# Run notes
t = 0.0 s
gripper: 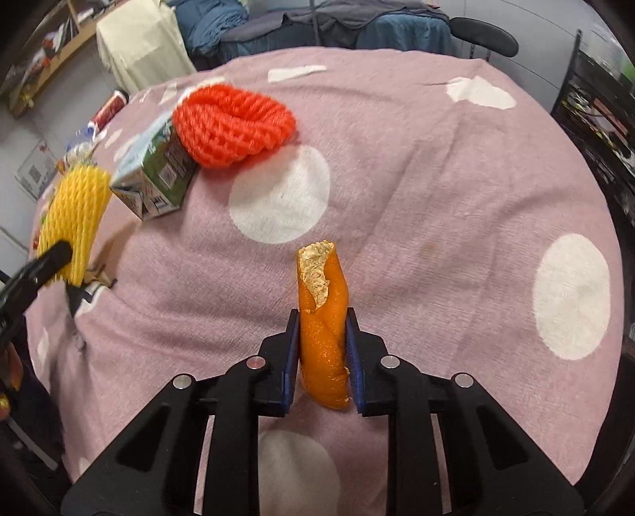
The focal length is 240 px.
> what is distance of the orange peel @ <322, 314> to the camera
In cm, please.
It's about 10.6 cm away.
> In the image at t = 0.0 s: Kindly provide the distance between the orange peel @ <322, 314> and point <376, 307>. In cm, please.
My estimate is 3.9 cm.
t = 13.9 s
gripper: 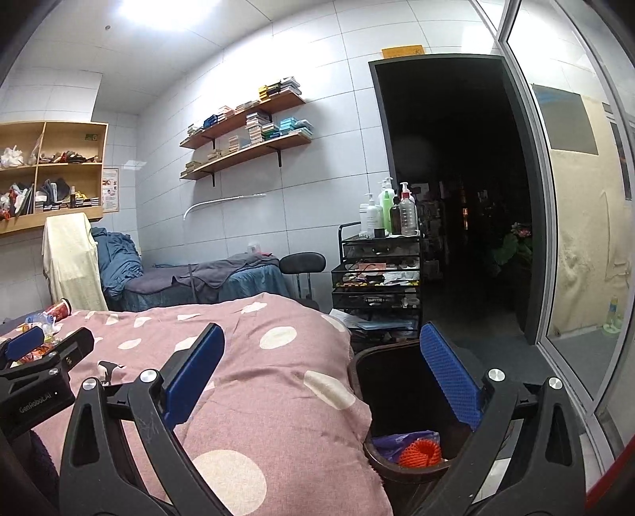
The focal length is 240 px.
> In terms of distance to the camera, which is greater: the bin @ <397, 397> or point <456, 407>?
The bin @ <397, 397> is deeper.
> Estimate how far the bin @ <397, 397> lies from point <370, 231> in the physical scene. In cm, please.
Around 72.0 cm.
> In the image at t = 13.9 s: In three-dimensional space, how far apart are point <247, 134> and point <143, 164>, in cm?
Just about 192.2 cm.
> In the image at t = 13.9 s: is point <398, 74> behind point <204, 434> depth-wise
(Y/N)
Y.
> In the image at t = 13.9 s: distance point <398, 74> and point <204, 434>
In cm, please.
roughly 187.5 cm
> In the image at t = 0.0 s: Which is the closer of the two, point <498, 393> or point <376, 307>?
The closer one is point <498, 393>.
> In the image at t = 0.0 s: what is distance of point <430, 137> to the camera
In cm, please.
It's about 12.8 cm away.
